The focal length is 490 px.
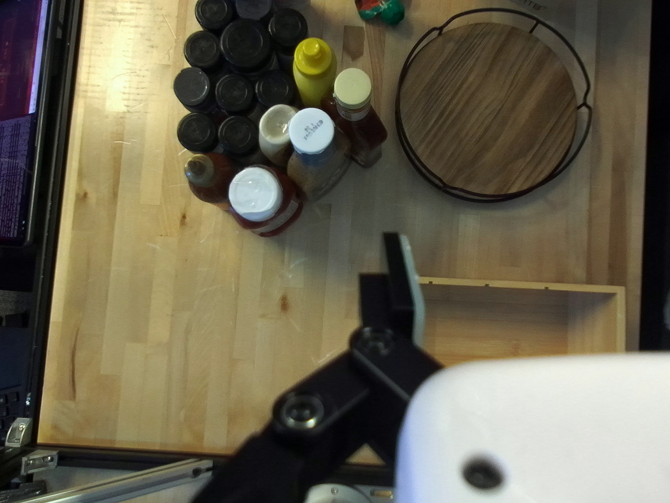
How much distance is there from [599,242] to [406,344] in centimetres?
61.4

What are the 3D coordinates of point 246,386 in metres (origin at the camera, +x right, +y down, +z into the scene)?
(-0.114, 0.174, 0.637)

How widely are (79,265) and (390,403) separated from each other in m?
0.65

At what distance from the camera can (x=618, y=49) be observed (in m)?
0.64

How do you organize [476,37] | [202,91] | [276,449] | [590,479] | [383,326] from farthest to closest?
[476,37] → [202,91] → [383,326] → [276,449] → [590,479]

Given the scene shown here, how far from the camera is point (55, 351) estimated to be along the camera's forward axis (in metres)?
0.65

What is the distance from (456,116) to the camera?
2.029ft

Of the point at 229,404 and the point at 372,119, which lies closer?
the point at 372,119

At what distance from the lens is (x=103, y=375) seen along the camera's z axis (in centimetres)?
64.3

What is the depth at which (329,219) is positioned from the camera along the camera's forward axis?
0.64 m

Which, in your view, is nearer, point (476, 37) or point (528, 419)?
point (528, 419)

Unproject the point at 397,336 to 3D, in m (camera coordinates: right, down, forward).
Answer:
(0.015, 0.020, 0.116)

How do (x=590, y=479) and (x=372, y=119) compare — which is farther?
(x=372, y=119)

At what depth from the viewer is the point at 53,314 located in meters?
0.65

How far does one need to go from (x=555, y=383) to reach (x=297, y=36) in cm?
53.6

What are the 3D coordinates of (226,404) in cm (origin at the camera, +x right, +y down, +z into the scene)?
(-14.0, 19.8, 63.7)

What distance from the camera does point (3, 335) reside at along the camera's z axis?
2.790 ft

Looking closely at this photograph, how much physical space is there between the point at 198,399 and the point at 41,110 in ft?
1.42

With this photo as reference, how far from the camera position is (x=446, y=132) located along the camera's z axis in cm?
61.8

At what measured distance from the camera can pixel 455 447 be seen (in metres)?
0.08

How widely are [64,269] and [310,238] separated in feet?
1.07

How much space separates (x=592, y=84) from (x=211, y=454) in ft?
2.29

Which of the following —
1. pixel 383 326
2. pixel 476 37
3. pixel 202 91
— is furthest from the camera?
pixel 476 37
